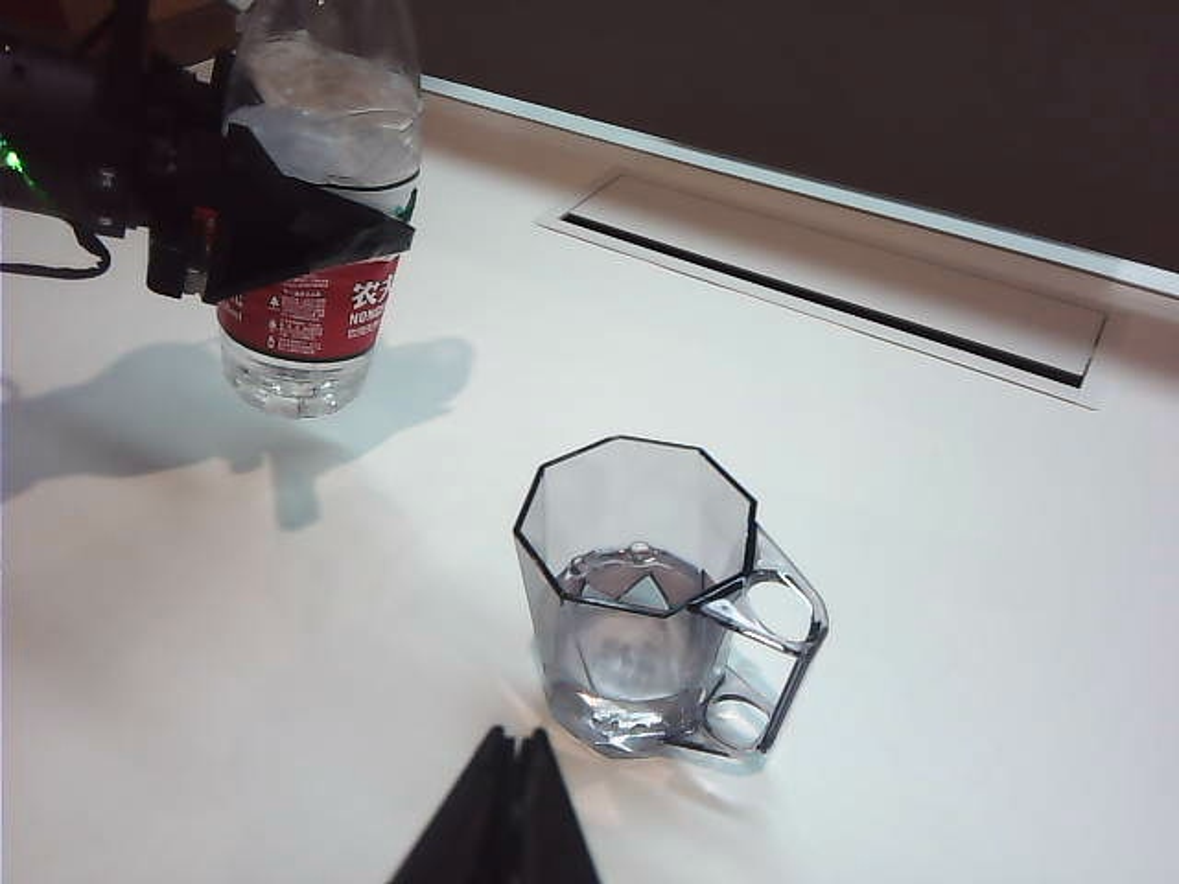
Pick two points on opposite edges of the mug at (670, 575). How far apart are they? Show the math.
Actual size ~ 12.2 cm
Opposite edges: (643, 438), (705, 752)
Size in pixels = sqrt((705 - 643)**2 + (752 - 438)**2) = 320 px
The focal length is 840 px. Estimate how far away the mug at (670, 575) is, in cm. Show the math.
Depth = focal length * actual size / size in pixels = 840 * 12.2 / 320 = 32.0 cm
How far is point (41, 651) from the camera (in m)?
0.351
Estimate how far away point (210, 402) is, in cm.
47.2
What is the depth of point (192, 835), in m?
0.295
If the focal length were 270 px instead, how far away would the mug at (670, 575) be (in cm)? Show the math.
Depth = focal length * actual size / size in pixels = 270 * 12.2 / 320 = 10.3 cm
